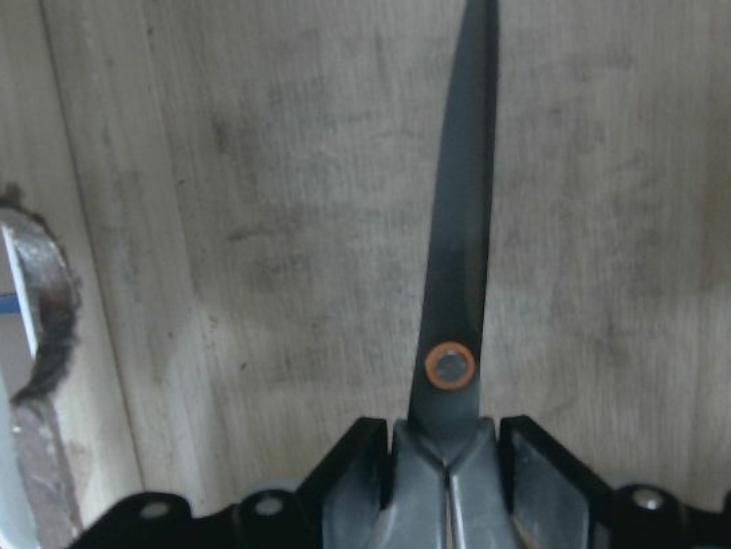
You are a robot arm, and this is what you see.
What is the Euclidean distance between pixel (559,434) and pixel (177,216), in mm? About 136 millimeters
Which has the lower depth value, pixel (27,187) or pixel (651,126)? Pixel (27,187)
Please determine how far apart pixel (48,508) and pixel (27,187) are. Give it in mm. About 68 millimeters
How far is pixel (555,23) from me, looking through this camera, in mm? About 172 millimeters
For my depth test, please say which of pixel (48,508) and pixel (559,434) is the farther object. Pixel (559,434)
